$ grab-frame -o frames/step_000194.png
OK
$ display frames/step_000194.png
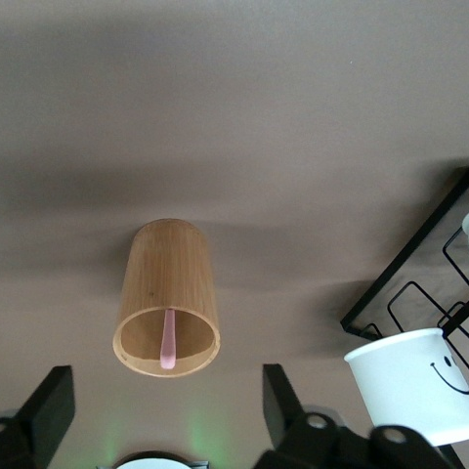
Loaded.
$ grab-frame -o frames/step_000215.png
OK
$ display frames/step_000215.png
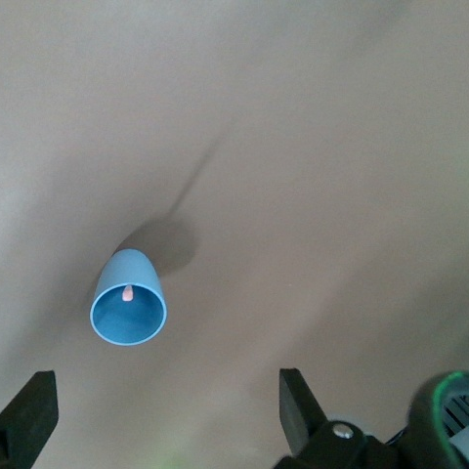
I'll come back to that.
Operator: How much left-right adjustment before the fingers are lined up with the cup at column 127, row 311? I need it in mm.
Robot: left 65 millimeters
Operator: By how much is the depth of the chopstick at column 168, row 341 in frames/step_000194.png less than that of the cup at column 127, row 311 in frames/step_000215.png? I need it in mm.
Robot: 155 millimeters
